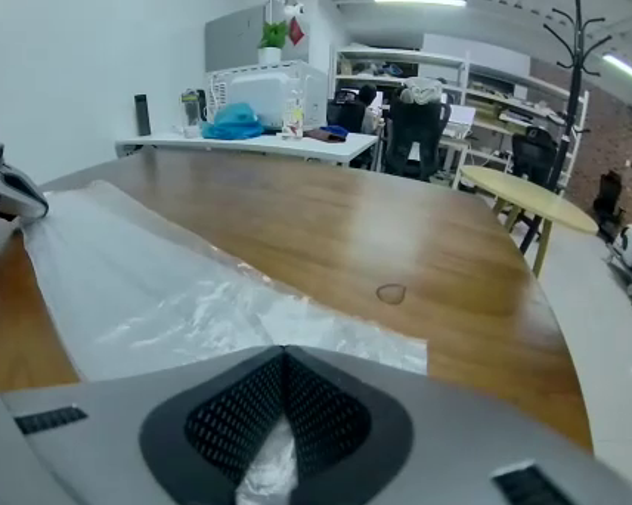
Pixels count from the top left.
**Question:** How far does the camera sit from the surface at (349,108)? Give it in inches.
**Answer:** 80 inches

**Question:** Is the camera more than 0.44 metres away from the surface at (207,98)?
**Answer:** Yes

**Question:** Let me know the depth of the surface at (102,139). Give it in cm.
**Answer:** 71 centimetres

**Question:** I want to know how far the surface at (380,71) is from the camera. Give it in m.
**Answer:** 2.66 metres

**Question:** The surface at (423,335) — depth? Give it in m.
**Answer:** 0.14 metres

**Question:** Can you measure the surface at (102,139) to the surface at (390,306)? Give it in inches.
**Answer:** 54 inches

